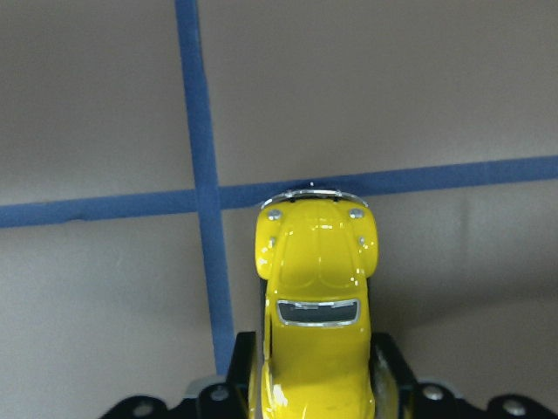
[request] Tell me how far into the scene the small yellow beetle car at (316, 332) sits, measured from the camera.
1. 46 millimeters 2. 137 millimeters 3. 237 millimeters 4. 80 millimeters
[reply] 2
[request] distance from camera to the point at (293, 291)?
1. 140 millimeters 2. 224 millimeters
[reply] 1
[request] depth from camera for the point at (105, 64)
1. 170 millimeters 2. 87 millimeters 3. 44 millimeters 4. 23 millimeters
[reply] 1
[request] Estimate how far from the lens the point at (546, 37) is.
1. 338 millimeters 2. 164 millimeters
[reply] 2
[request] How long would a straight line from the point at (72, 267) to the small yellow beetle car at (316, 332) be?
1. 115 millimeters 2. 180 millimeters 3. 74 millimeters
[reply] 1
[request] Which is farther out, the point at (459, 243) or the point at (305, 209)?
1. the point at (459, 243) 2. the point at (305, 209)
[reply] 1
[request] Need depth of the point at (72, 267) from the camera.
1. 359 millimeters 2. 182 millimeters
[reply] 2
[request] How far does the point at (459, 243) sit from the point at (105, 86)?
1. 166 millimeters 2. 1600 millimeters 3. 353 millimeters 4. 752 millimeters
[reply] 1
